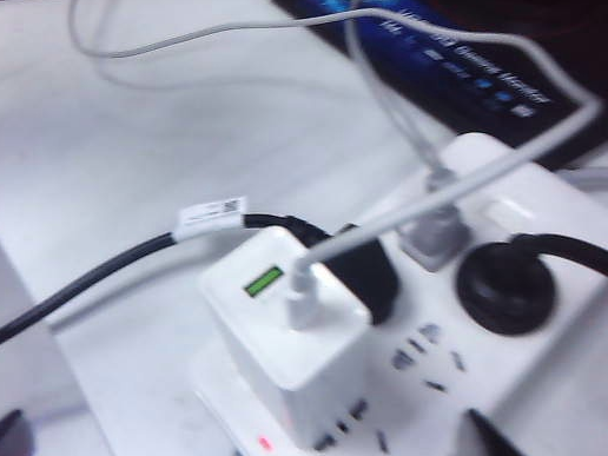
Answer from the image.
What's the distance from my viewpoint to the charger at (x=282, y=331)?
It's 14.5 centimeters away.
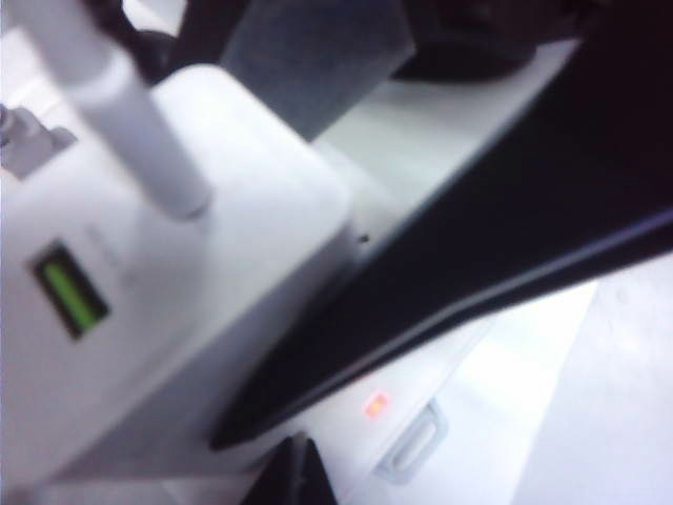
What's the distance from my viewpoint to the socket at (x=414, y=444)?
It's 13.4 centimeters away.
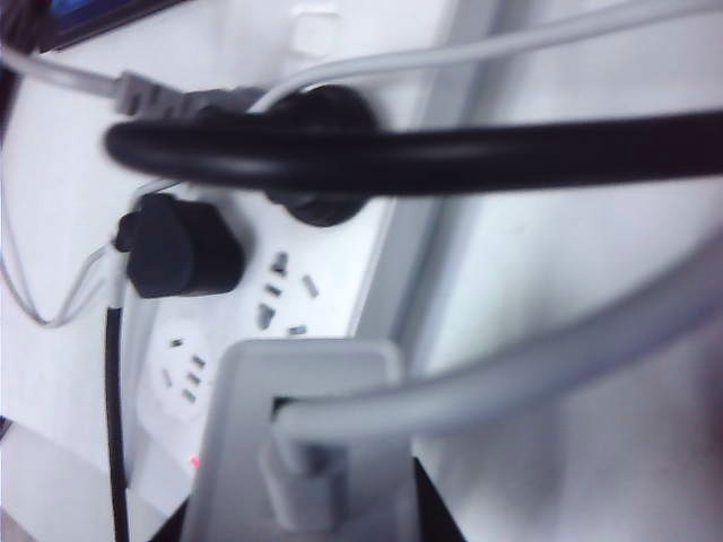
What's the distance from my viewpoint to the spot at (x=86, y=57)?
It's 30.0 centimeters away.
